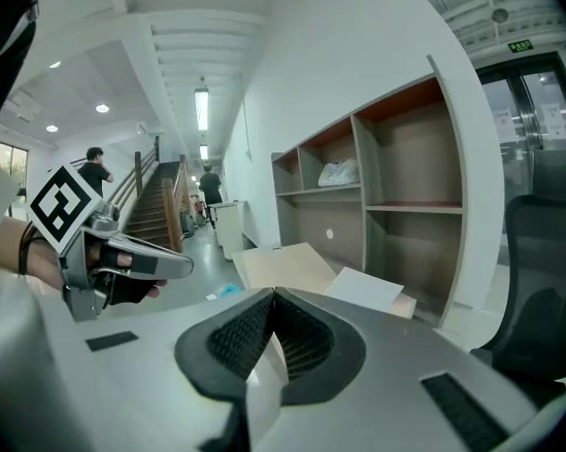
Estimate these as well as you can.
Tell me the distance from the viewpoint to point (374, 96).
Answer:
0.38 metres.
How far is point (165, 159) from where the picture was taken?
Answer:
4.55 metres.
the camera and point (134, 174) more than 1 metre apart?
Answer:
Yes.
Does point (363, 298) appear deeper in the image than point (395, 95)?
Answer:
Yes.
